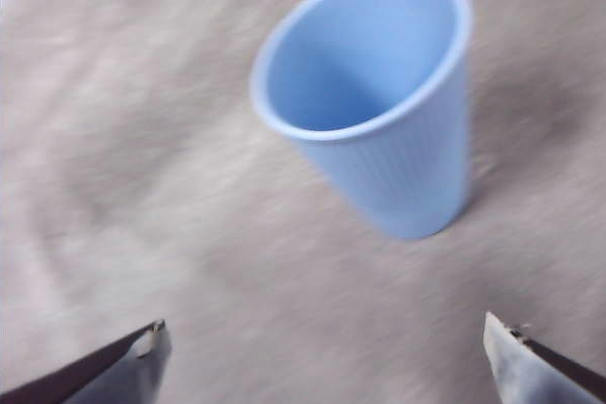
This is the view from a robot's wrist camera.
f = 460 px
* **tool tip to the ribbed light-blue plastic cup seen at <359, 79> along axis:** 4.6in
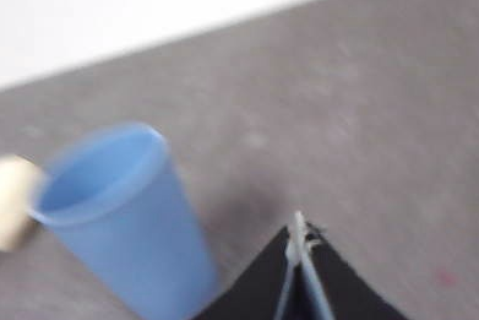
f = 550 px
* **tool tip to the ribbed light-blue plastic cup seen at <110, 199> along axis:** 5.6in
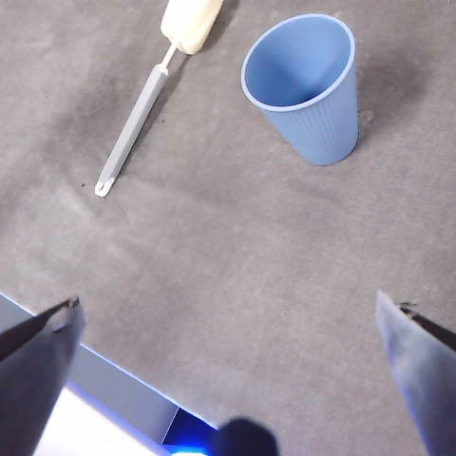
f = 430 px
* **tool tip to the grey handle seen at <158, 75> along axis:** 16.0in
